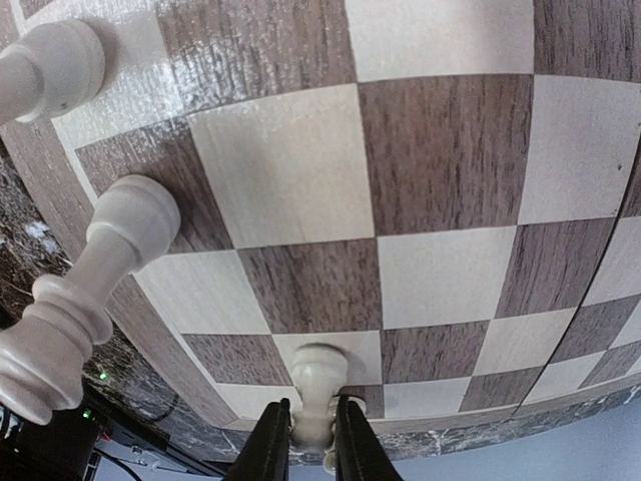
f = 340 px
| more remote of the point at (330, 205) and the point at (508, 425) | the point at (508, 425) |
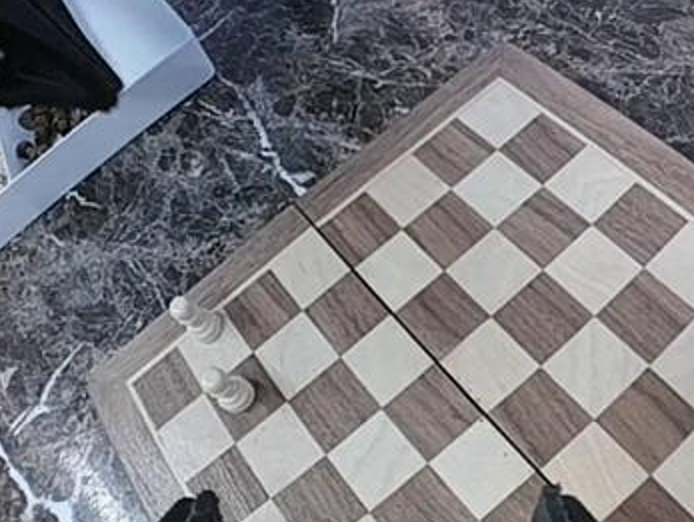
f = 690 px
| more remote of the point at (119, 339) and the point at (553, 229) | the point at (119, 339) |
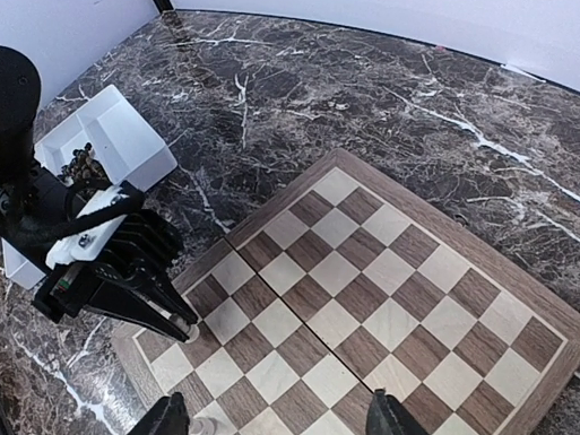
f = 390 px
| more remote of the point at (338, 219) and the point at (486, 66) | the point at (486, 66) |
